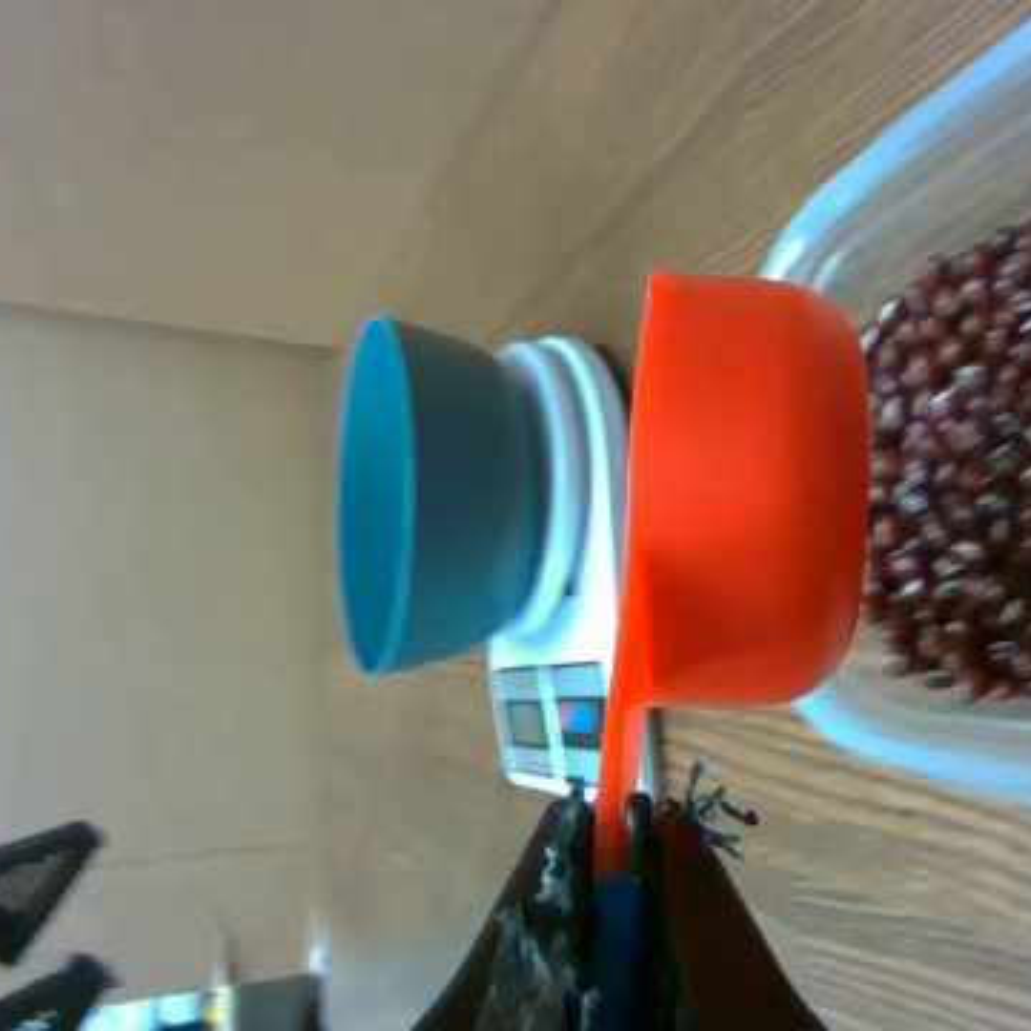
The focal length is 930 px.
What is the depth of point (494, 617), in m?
0.407
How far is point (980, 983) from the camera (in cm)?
23.7
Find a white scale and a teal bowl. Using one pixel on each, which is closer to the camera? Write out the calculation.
White scale: at (554, 645), depth ≈ 43.7 cm
Teal bowl: at (439, 485), depth ≈ 36.4 cm
Comparison: 36.4 < 43.7
Answer: teal bowl
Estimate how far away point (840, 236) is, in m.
0.188
